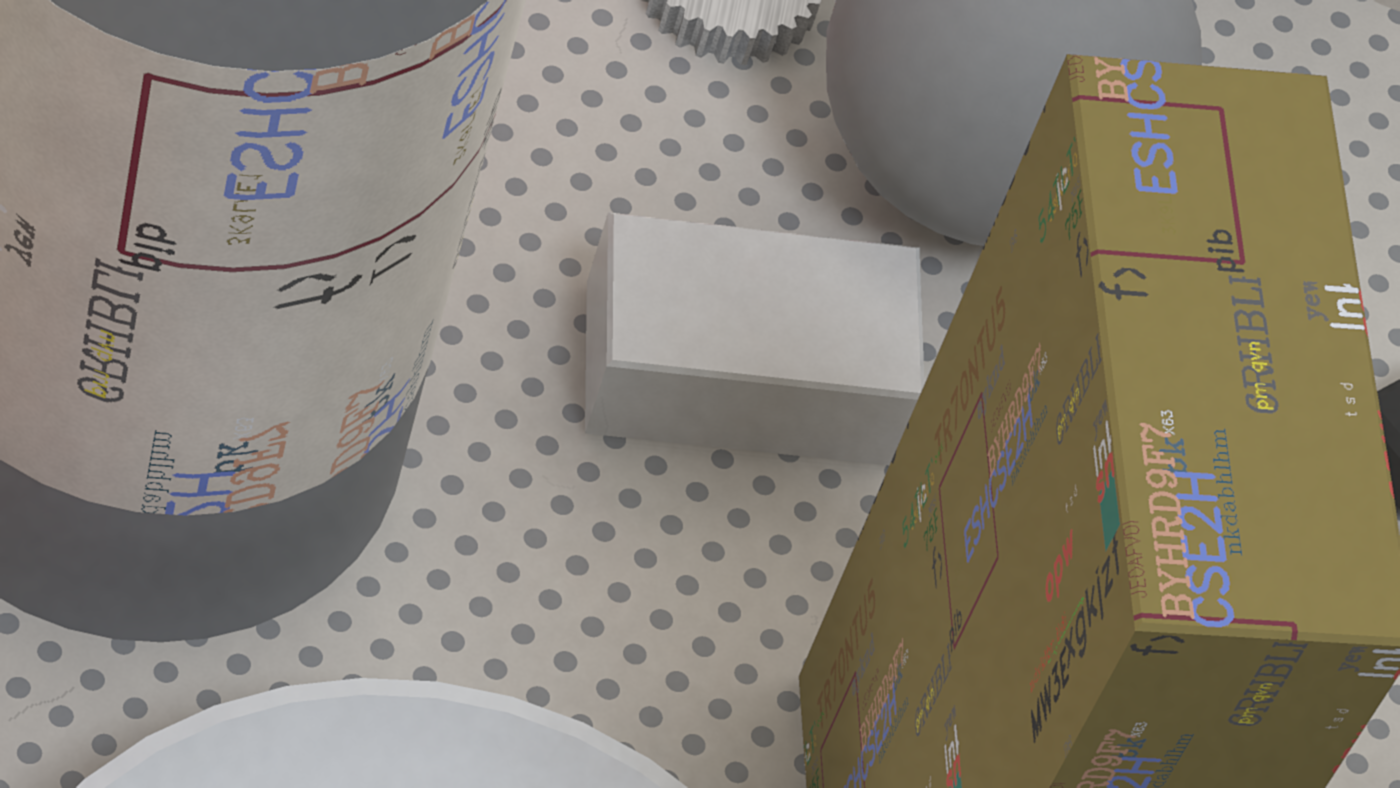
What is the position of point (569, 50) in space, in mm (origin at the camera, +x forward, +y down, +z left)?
(815, -63, 24)

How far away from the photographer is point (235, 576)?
71.8cm

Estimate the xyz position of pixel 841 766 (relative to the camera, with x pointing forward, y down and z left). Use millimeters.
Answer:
(714, 60, -23)

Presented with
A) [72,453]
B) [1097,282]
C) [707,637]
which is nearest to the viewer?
[1097,282]

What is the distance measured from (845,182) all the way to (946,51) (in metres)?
0.057

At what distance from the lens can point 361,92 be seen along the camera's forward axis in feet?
2.014

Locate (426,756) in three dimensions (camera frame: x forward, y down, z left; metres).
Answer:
(0.707, 0.058, 0.043)

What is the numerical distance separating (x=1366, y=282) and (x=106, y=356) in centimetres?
26.5

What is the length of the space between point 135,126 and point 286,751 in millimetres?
127

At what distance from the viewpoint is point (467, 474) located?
29.92 inches

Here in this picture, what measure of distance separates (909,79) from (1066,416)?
0.177m

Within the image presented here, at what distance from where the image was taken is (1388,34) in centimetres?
85.6

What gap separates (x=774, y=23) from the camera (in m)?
0.817

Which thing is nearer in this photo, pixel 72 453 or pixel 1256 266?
pixel 1256 266

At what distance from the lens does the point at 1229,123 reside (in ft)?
1.991

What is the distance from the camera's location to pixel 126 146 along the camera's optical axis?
620 millimetres

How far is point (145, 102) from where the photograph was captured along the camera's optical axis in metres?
0.611

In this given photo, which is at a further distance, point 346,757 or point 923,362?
point 923,362

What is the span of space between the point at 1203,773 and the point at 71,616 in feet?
0.707

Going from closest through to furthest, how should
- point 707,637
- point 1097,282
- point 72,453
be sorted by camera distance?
point 1097,282, point 72,453, point 707,637

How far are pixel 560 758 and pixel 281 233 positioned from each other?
0.113m

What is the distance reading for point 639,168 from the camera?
803mm

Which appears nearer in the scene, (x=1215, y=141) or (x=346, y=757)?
(x=1215, y=141)
